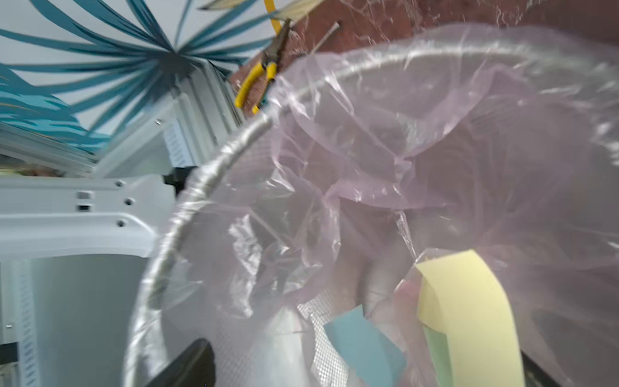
Query: Depth of point <487, 104> from the viewer (centimeters)?
Result: 11.7cm
Query: Who's closer to the camera, point <425, 18> or point <351, 107>?
Result: point <351, 107>
Query: What's the length of the vector from point <375, 351> to point <487, 104> (centimeters)?
Result: 21.5cm
Query: What's the depth to point <88, 235> (centimeters)?
Result: 27.0cm
Query: Estimate the camera's range to point <34, 300>. In centimeters, please.
Result: 61.4cm
